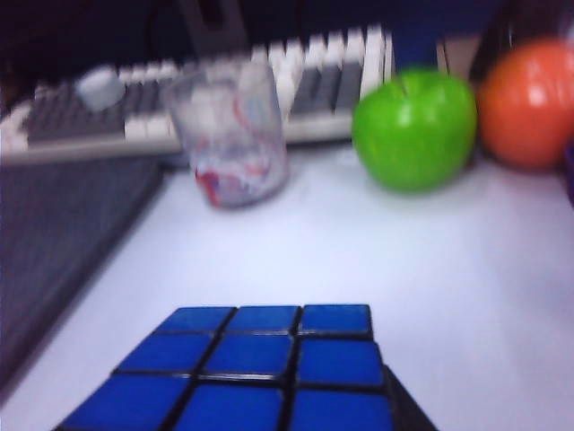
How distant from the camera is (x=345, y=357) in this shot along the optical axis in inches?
3.56

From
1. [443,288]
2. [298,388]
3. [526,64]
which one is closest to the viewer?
[298,388]

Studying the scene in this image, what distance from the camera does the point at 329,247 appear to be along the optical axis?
0.848 ft

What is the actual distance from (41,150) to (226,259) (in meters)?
0.26

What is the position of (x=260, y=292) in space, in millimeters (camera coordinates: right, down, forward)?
(-18, 45, 238)

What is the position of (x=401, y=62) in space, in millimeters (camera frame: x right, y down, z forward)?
(122, -169, 458)

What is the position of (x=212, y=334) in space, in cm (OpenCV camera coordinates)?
(-2.0, 3.1, 10.4)

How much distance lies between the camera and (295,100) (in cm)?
35.7

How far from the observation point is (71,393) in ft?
0.67

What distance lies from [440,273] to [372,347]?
0.14m

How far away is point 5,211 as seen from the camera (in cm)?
33.0

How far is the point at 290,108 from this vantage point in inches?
13.96

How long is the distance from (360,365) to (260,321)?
3.1 cm

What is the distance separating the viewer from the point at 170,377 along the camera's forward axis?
3.35 inches

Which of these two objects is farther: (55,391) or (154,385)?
(55,391)

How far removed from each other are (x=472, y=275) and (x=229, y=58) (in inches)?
13.66

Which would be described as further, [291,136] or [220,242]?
[291,136]

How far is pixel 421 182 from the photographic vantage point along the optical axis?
0.874 ft

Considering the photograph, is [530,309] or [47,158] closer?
[530,309]

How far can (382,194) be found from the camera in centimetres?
29.4

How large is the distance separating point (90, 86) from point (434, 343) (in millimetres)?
409

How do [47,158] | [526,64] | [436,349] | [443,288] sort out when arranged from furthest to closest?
[47,158], [526,64], [443,288], [436,349]

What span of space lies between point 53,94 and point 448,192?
0.46 meters
